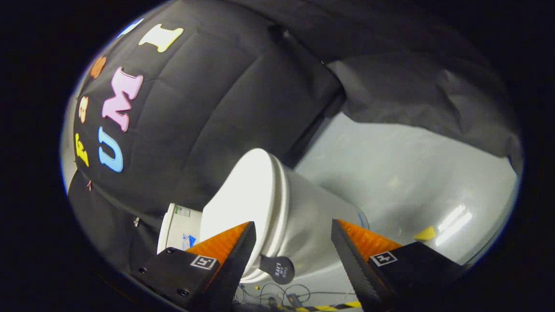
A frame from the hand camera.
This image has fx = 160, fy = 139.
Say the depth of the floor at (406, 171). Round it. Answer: 0.38 m
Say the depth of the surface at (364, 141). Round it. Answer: 0.59 m
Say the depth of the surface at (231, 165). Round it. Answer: 0.91 m
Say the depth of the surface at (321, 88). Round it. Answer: 0.76 m
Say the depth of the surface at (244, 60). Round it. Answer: 0.58 m
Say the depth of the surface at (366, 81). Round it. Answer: 0.52 m
